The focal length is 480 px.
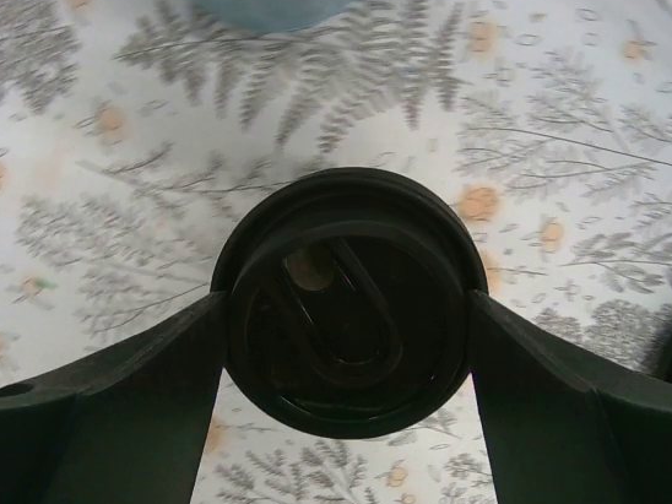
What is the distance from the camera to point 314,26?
0.718ft

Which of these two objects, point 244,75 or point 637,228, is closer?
point 244,75

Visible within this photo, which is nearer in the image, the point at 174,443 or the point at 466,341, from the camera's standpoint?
the point at 174,443

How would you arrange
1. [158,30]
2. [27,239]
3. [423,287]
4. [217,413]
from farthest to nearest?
[217,413], [27,239], [158,30], [423,287]

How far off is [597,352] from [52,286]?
29.8cm

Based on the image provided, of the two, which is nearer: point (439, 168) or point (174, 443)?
point (174, 443)

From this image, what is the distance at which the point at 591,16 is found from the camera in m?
0.225

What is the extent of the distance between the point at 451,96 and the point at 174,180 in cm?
14.0

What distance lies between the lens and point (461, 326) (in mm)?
146

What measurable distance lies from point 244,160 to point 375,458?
0.185 m

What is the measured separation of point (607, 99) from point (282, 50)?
0.537 feet

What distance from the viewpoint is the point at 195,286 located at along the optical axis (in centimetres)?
24.8

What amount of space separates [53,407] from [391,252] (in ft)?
0.323

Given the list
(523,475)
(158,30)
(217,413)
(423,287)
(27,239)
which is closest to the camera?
(523,475)

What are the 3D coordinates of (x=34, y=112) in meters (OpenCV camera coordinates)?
(-0.138, -0.064, 0.221)

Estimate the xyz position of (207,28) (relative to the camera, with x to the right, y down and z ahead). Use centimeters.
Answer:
(-5.8, -10.1, 21.6)

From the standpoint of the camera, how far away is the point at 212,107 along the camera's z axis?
22.5 centimetres

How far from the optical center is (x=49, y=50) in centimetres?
21.5

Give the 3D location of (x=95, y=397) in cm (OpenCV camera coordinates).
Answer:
(-3.6, 2.2, 7.4)

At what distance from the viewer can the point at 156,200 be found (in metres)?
0.235

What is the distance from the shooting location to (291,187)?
0.488 feet

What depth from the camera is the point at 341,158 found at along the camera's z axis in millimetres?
236

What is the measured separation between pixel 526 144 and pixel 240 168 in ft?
0.471
